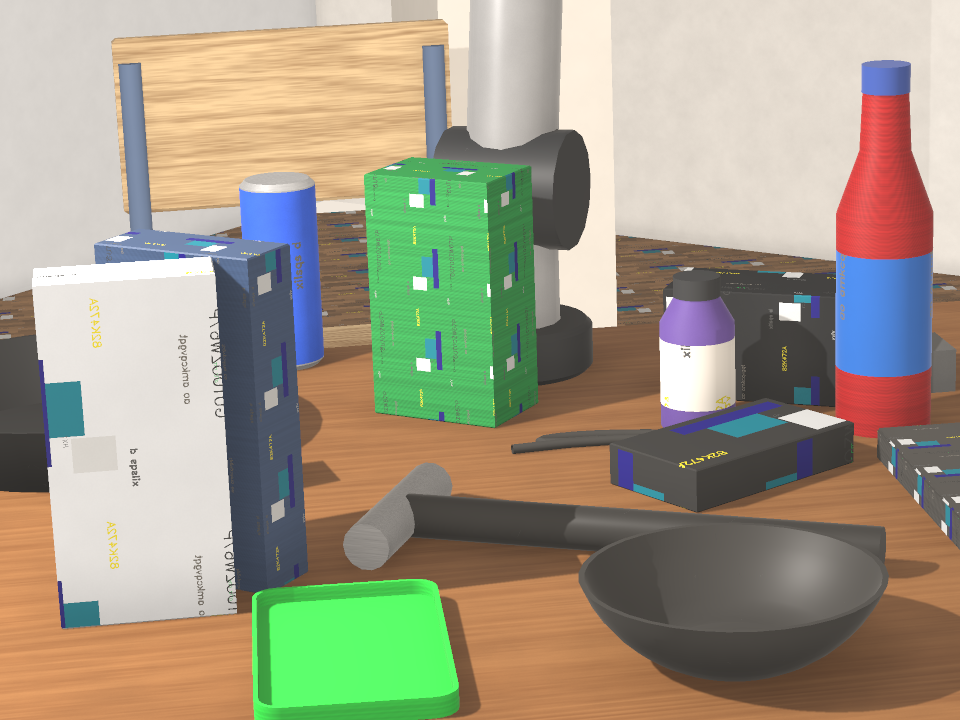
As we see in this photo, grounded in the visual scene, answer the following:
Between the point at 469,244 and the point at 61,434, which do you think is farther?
the point at 469,244

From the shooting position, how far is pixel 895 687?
46.90 inches

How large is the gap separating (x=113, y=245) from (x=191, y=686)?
0.252 metres

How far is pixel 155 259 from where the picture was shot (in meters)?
1.318

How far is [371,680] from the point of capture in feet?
3.983

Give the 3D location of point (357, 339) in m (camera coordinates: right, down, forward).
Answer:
(-0.156, -0.026, 3.175)

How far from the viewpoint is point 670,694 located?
1.193m

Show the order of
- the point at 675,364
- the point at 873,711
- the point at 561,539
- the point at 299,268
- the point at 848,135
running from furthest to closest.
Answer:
the point at 848,135
the point at 299,268
the point at 675,364
the point at 561,539
the point at 873,711

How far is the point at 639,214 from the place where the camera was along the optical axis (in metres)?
5.701

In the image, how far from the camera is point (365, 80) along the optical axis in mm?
3147

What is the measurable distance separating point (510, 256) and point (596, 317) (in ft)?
6.090

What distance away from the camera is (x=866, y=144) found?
5.040 feet

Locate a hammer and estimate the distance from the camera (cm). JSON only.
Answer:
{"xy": [530, 522], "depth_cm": 138.1}

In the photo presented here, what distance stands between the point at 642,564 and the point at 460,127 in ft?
1.719

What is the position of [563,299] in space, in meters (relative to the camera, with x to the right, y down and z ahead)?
(0.115, -0.083, 3.445)

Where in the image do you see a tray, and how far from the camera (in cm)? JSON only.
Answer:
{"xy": [352, 652], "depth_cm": 124.9}

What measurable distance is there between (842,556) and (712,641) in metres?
0.132

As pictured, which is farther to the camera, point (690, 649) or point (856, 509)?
point (856, 509)

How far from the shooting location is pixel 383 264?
1.623 m
